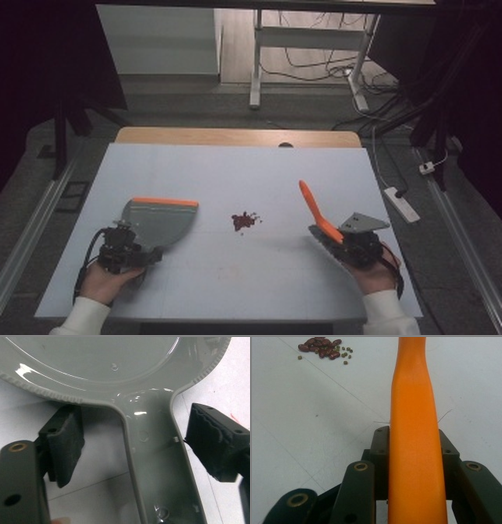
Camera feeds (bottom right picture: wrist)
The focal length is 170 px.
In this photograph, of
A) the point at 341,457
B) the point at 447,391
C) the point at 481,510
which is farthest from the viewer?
the point at 447,391

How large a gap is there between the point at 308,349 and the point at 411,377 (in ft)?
0.668

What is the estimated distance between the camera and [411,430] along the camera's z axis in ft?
0.254

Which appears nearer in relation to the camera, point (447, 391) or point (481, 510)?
point (481, 510)

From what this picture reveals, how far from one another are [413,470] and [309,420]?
0.150 meters

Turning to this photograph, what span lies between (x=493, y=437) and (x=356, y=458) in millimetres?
158

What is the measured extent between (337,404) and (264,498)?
112mm

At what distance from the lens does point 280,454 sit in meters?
0.168

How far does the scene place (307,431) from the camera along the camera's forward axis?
0.594 ft

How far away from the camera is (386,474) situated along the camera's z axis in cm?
7.8

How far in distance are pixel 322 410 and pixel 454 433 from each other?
0.498ft

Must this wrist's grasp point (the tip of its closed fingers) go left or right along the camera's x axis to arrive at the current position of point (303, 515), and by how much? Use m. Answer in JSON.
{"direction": "left", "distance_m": 0.040}

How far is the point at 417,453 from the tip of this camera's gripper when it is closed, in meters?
0.039

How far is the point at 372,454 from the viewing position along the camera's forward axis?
78 mm

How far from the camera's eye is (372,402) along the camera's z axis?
0.204 metres

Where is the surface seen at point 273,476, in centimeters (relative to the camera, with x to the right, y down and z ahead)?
(-9.1, 4.1, 15.8)

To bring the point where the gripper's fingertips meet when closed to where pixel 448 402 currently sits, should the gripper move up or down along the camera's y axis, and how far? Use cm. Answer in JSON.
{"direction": "up", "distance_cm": 4.3}

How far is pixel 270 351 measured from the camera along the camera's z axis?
0.239 meters

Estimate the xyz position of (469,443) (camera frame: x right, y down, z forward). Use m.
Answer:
(0.103, 0.015, 0.180)

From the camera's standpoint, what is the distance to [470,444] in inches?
7.08

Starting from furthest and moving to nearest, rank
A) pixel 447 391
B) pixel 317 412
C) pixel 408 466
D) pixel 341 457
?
pixel 447 391, pixel 317 412, pixel 341 457, pixel 408 466

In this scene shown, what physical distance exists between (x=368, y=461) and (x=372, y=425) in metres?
0.113

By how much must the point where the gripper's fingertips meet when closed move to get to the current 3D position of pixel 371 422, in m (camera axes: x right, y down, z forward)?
(-0.024, -0.015, 0.079)

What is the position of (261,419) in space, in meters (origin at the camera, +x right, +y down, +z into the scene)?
(-0.119, -0.012, 0.186)

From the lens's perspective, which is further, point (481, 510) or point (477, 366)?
point (477, 366)

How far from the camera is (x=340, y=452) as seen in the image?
0.171 m
